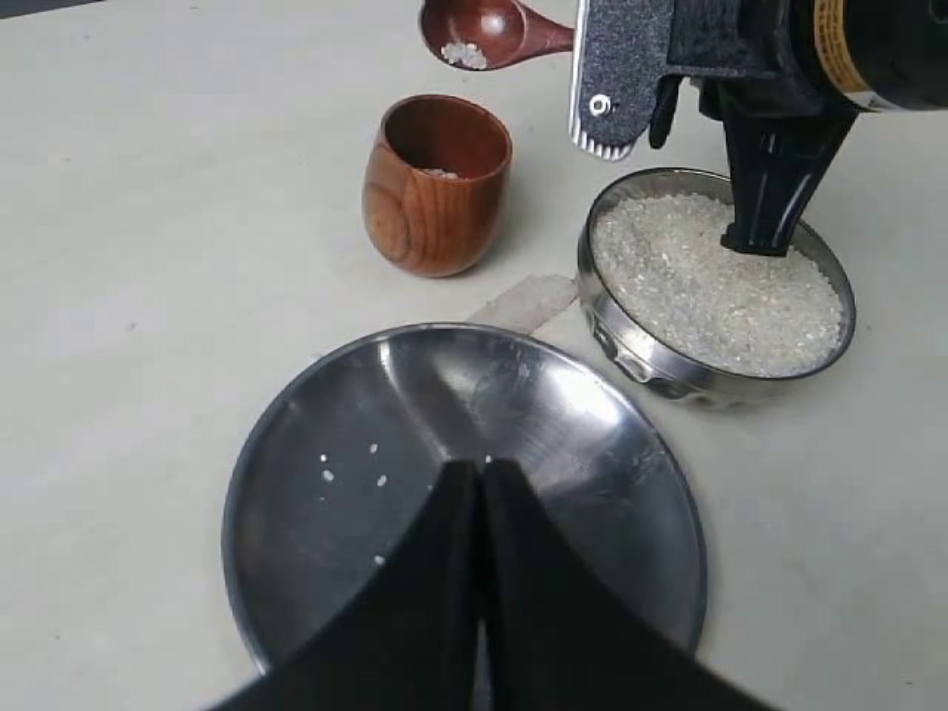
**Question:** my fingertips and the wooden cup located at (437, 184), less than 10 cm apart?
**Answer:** no

